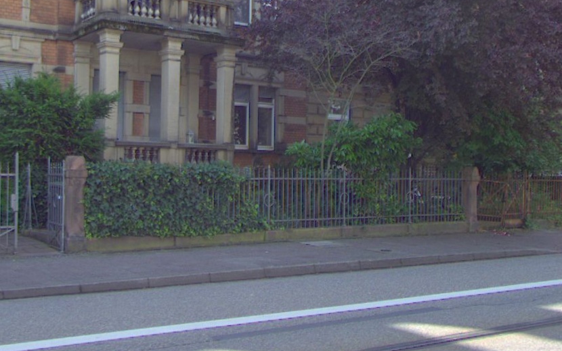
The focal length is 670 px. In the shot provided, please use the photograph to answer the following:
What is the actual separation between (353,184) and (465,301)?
709 cm

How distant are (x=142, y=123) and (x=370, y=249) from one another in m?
8.42

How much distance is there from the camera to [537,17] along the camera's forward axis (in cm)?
1451

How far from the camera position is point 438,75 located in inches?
622

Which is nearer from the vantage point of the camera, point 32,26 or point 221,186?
point 221,186

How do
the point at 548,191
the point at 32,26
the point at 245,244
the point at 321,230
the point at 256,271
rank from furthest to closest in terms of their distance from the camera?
the point at 548,191 > the point at 32,26 > the point at 321,230 > the point at 245,244 > the point at 256,271

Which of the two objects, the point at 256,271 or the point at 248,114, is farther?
the point at 248,114

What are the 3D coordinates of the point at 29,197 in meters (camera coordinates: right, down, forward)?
(-4.99, 0.41, 12.65)

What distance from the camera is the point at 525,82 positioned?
50.4 feet

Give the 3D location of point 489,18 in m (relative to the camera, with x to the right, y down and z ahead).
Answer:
(4.22, -3.14, 14.77)

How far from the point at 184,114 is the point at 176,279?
10.4 meters

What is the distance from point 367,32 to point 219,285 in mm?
7534

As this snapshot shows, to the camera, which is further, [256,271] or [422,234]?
[422,234]

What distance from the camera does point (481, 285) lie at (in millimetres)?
9437

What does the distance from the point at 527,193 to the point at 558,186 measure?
49.1 inches

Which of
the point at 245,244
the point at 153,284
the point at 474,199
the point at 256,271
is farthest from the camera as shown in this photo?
the point at 474,199

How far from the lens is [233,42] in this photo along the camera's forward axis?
17.7m

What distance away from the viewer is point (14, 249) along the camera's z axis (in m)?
10.2

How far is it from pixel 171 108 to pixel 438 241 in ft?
22.9

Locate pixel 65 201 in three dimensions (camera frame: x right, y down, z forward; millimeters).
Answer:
(-3544, 425, 10558)

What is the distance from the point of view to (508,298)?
27.8 ft

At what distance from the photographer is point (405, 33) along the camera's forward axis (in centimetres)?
1441

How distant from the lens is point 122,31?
16.1 meters
